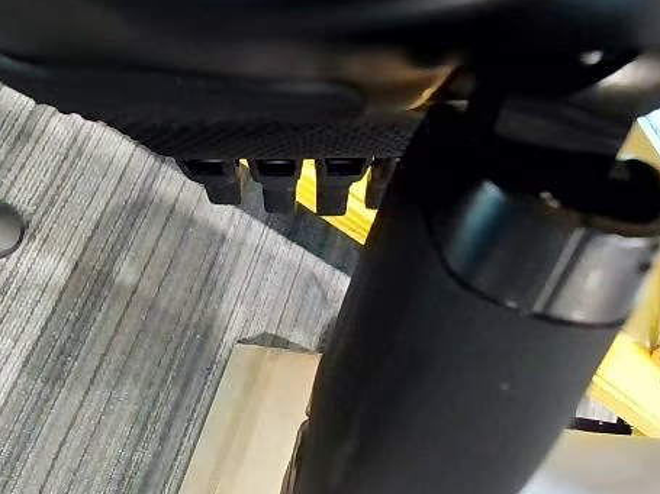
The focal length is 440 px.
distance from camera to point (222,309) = 53.6 centimetres
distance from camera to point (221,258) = 53.9 centimetres
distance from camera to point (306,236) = 61.8 centimetres
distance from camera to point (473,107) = 6.3 centimetres
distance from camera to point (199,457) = 49.4 centimetres
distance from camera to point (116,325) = 47.4 centimetres
